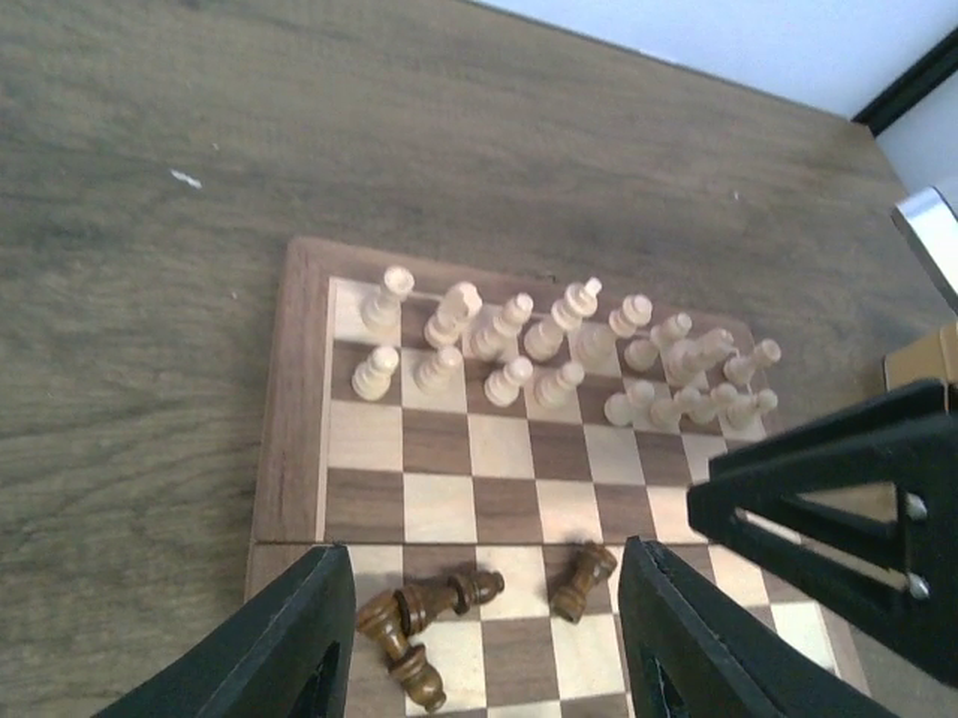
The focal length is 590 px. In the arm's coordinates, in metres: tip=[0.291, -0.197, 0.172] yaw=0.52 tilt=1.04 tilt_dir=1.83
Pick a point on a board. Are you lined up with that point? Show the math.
Board: at (437, 485)
Where the gripper would land if lowered straight down: (320, 658)
Offset right in the image ≈ 0.035 m
Offset up in the image ≈ 0.064 m
Image right, in the arm's axes = (cos(yaw), sin(yaw)) = (cos(0.52), sin(0.52)) = (0.868, 0.497)
Image up, in the arm's axes = (-sin(yaw), cos(yaw)) = (-0.497, 0.868)
Move = offset right × image right + offset up × image up = 0.035 × (0.868, 0.497) + 0.064 × (-0.497, 0.868) = (-0.001, 0.073) m
Goal = tip + move = (0.291, -0.197) + (-0.001, 0.073) = (0.290, -0.124) m
Length of the move = √((-0.001)² + 0.073²) = 0.073 m
Lined up (within 0.02 m)? 0.073 ≥ 0.02, so no
